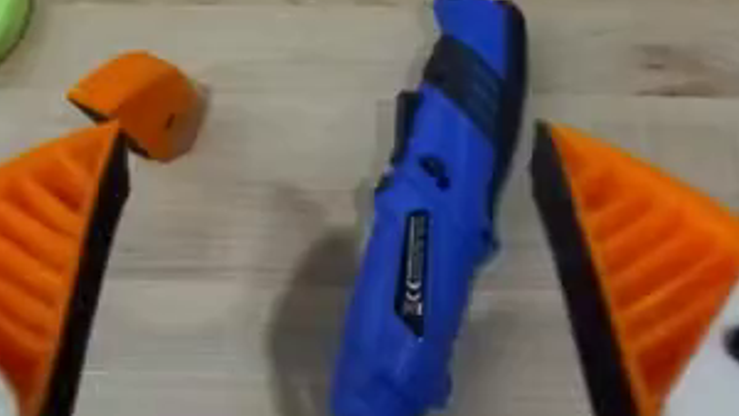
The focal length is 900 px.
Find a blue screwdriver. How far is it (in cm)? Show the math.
Pixel: (459, 116)
Opposite edges: (373, 222), (493, 250)
Size in the image = sqrt((493 - 373)^2 + (250 - 222)^2) = 123 px
Actual size: about 5.3 cm
Distance = focal length * actual size / size in the image = 900 * 5.3 / 123 = 38.8 cm
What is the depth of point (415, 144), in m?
0.40
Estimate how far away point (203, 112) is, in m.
0.44
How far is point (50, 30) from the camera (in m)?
0.46
